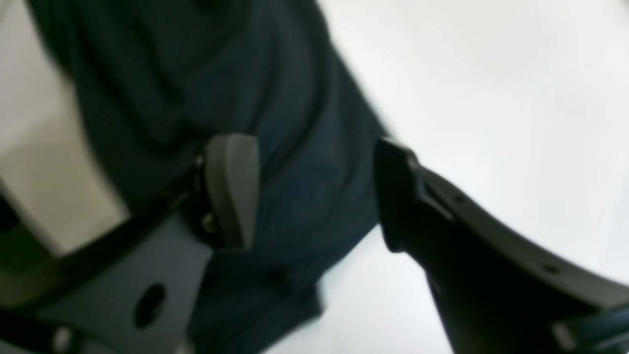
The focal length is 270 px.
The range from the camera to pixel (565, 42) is 27.8 centimeters.
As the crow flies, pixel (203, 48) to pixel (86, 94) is 9.0 centimeters.
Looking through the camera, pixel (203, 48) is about 21.0 centimeters away.
